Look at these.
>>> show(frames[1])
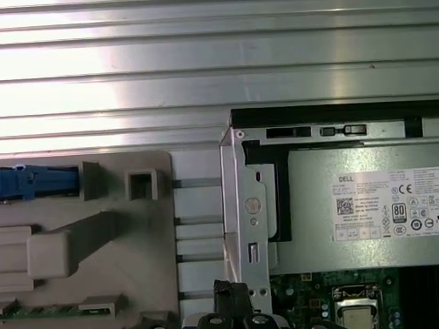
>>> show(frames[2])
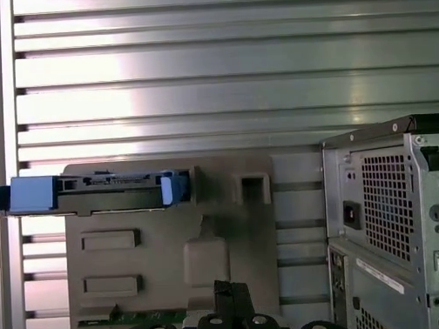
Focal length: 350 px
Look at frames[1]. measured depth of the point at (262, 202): 0.199 m.
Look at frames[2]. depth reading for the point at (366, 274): 0.272 m.
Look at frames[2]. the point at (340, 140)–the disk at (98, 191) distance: 0.211 m.
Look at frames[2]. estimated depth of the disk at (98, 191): 0.209 m.
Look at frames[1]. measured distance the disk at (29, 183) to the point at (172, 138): 0.164 m.
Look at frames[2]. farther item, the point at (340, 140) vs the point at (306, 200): The point at (306, 200).
